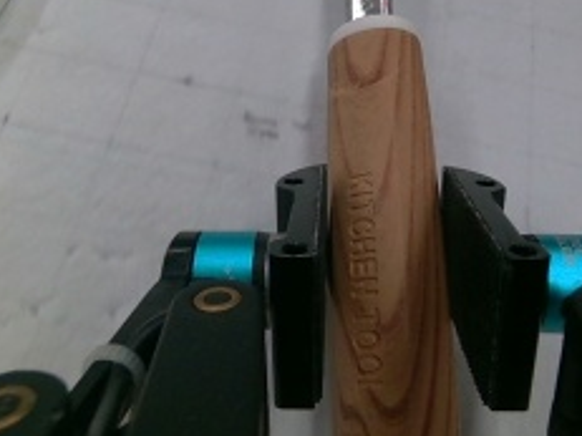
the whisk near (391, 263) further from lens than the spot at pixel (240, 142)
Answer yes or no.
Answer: No.
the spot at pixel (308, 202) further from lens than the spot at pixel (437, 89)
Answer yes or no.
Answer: No.
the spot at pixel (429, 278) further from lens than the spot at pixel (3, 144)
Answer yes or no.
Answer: No.
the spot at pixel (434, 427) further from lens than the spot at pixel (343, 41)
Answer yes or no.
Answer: No.
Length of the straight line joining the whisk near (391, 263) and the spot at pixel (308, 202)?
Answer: 16 mm.
